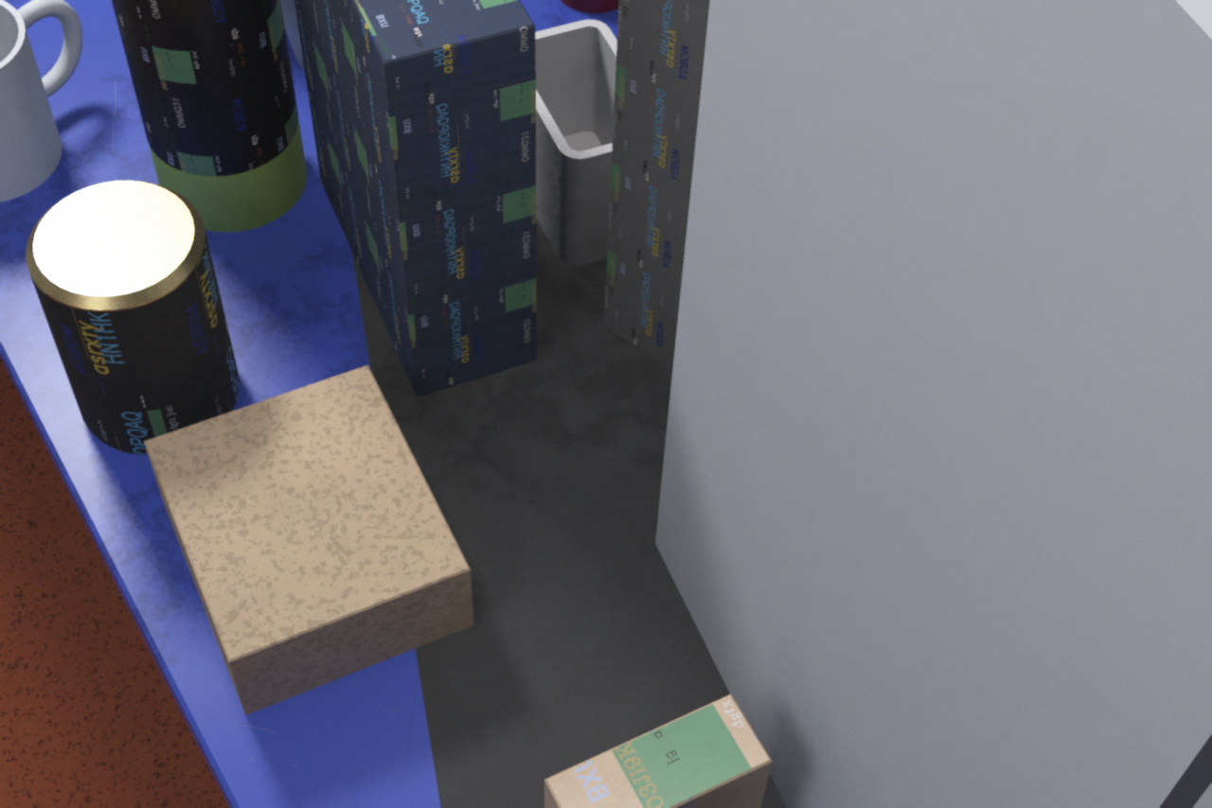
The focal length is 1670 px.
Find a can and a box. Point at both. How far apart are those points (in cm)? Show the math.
Can: pixel (134, 310), depth ~ 68.5 cm
Box: pixel (433, 172), depth ~ 68.1 cm
Offset in the image plane ~ 13.5 cm
Depth offset = 68.5 - 68.1 = 0.4 cm
Distance = sqrt(offset in the image plane**2 + depth offset**2) = sqrt(13.5**2 + 0.4**2) = 13.5 cm
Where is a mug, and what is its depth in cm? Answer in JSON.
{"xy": [28, 95], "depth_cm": 83.2}
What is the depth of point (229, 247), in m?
0.85
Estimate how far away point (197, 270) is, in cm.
70.0
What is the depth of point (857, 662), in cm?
54.8
